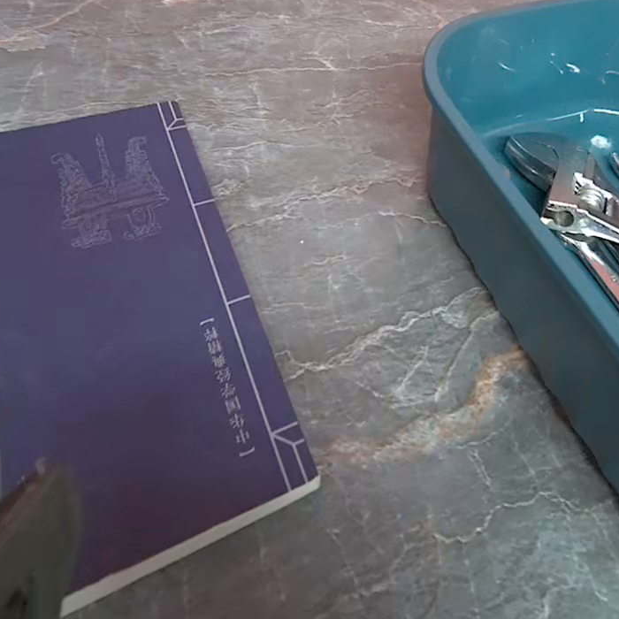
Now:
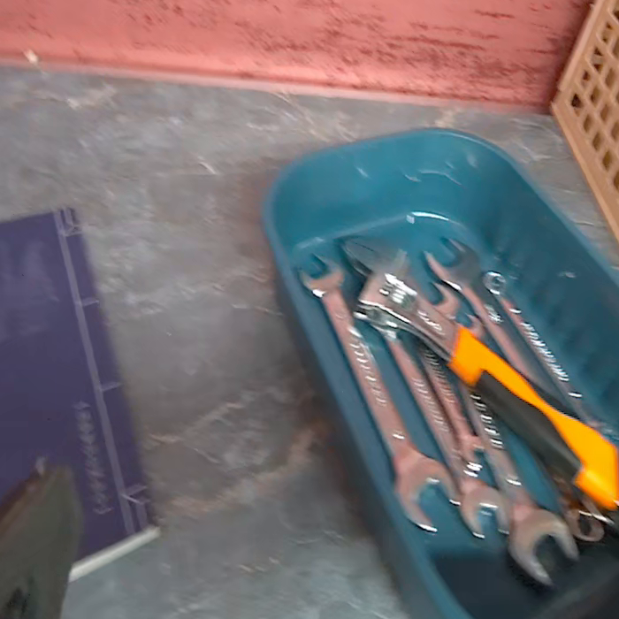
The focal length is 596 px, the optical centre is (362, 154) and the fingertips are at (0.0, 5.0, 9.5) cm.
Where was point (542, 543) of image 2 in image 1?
out of view
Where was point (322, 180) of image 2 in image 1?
[483, 58]
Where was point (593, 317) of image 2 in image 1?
out of view
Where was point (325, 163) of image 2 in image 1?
[494, 28]
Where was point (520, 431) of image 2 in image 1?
out of view
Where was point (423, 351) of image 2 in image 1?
out of view
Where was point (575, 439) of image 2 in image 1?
out of view
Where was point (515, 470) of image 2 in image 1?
out of view
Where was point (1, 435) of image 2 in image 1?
[109, 353]
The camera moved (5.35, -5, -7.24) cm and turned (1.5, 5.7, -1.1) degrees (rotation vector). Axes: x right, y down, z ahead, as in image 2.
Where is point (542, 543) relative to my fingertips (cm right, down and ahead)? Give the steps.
In image 1: out of view, so can't triangulate
Depth by eye ≈ 27.5 cm
Right of the camera ≈ 8.3 cm
Down from the camera ≈ 16.9 cm
Offset = (right, down, depth) - fingertips = (8.3, 16.9, 27.5) - (0.0, 5.0, 9.5) = (8.3, 11.9, 18.0) cm
Between the fingers? no
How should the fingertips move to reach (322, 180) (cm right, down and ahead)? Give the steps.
In image 1: (483, 58)
Lens distortion: small
With the camera's turn undone = (483, 58) rotated by (-1.5, -5.7, 1.1) degrees = (424, 77)
Disparity in y = 77 - 180 = -103 px
Pixels from centre = 77 - 154 = -77 px
Depth = (focal length × move down - pixels from centre × move ahead) / disparity = (596 × (-5) - (-77) × (-7.24)) / (-103) = (-2980 - 557.48) / (-103) = -3537.48 / (-103) = 34.3 cm
Right of the camera = (x - centre x) × depth / focal length = (322 - 362) × 34.3 / 596 = -2.3 cm
Down from the camera = (y - centre y) × depth / focal length = (180 - 154) × 34.3 / 596 = 1.5 cm
Offset = (right, down, depth) - fingertips = (-2.3, 1.5, 34.3) - (0.0, 5.0, 9.5) = (-2.3, -3.5, 24.8) cm
Between the fingers? no
